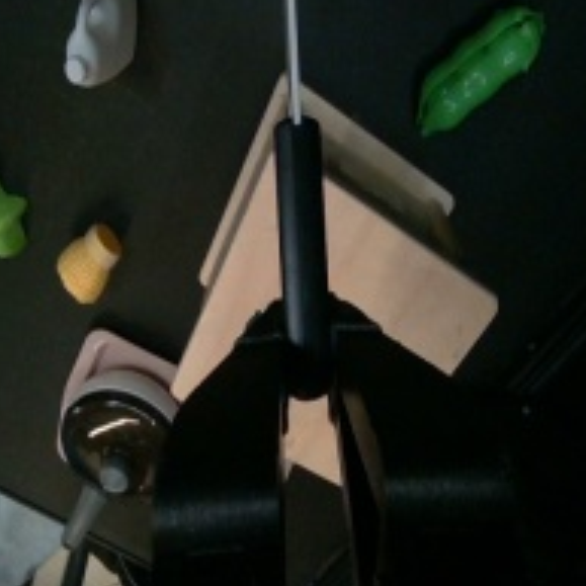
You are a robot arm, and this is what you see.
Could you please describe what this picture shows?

A black gripper holds a tool by its black handle above a dark surface with wooden boards, a lidded pot and several toy-like items.

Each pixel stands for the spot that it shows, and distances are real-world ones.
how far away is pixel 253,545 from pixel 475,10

The vector from pixel 475,10 to pixel 253,545 has a length of 314 millimeters.

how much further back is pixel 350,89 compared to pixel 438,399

The offset in depth of pixel 350,89 relative to pixel 438,399 is 245 millimeters.

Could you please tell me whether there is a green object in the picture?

Yes, there is.

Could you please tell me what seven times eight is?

Fifty-six.

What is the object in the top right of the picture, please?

It is a green pea pod that looks like a toy.

